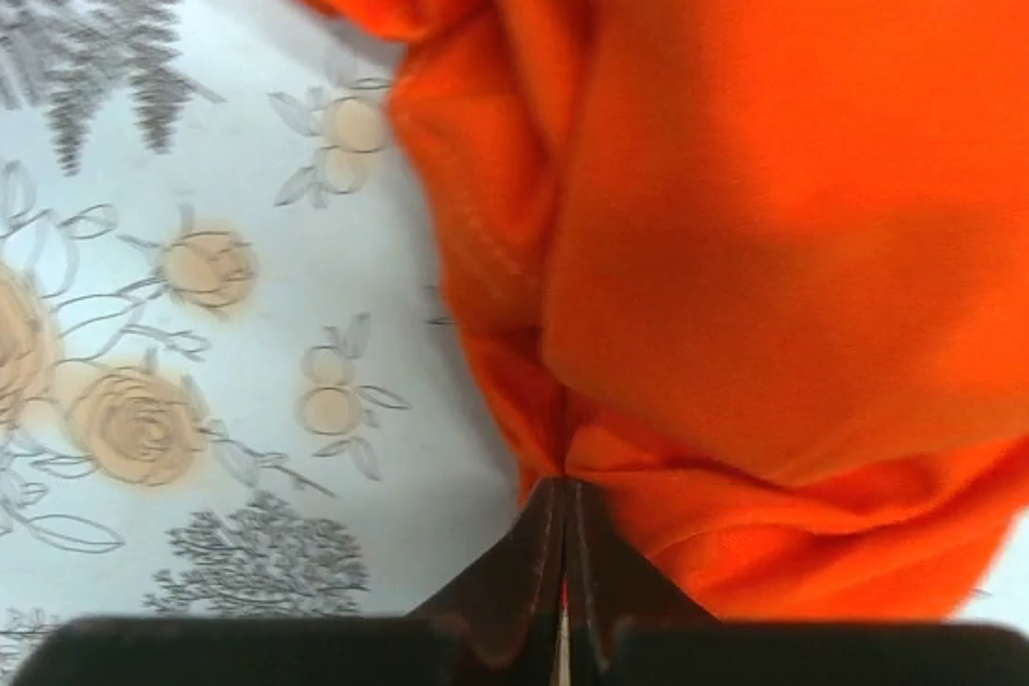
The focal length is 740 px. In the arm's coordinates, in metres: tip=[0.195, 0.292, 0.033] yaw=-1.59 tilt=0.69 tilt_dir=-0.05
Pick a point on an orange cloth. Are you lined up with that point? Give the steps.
Orange cloth: at (802, 224)
Going straight down, the gripper lands at: (565, 471)
Error right in the image ≈ 0.030 m
Error up in the image ≈ 0.051 m
Image right, in the arm's axes = (cos(yaw), sin(yaw)) = (cos(-1.59), sin(-1.59)) = (-0.019, -1.000)
Image up, in the arm's axes = (-sin(yaw), cos(yaw)) = (1.000, -0.019)
Move = error right × image right + error up × image up = 0.030 × (-0.019, -1.000) + 0.051 × (1.000, -0.019) = (0.050, -0.031) m
New position = tip + move = (0.195, 0.292) + (0.050, -0.031) = (0.245, 0.261) m
Distance to move = √(0.050² + (-0.031)²) = 0.059 m
Lined up (within 0.02 m)? 0.059 ≥ 0.02, so no
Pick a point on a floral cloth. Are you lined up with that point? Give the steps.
Floral cloth: at (230, 420)
Going straight down, the gripper lands at: (565, 471)
Error right in the image ≈ -0.074 m
Error up in the image ≈ 0.013 m
Image right, in the arm's axes = (cos(yaw), sin(yaw)) = (cos(-1.59), sin(-1.59)) = (-0.019, -1.000)
Image up, in the arm's axes = (-sin(yaw), cos(yaw)) = (1.000, -0.019)
Move = error right × image right + error up × image up = -0.074 × (-0.019, -1.000) + 0.013 × (1.000, -0.019) = (0.014, 0.074) m
New position = tip + move = (0.195, 0.292) + (0.014, 0.074) = (0.209, 0.366) m
Distance to move = √(0.014² + 0.074²) = 0.075 m
Lined up (within 0.02 m)? 0.075 ≥ 0.02, so no
